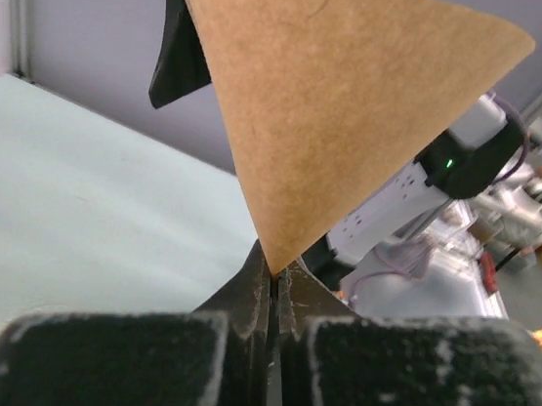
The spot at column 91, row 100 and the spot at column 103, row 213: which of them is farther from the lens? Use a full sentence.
Between the spot at column 103, row 213 and the spot at column 91, row 100, the one that lies farther from the camera is the spot at column 91, row 100.
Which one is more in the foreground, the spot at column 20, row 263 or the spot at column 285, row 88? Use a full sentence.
For the spot at column 20, row 263 versus the spot at column 285, row 88, closer to the camera is the spot at column 285, row 88.
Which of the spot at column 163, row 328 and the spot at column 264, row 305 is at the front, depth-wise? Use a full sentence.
The spot at column 163, row 328 and the spot at column 264, row 305 differ in depth, and the closer of them is the spot at column 163, row 328.
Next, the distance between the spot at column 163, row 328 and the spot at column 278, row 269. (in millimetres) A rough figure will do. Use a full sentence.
The actual distance between the spot at column 163, row 328 and the spot at column 278, row 269 is close to 75 mm.
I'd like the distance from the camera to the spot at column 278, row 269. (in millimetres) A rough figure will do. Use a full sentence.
The camera is separated from the spot at column 278, row 269 by 108 mm.
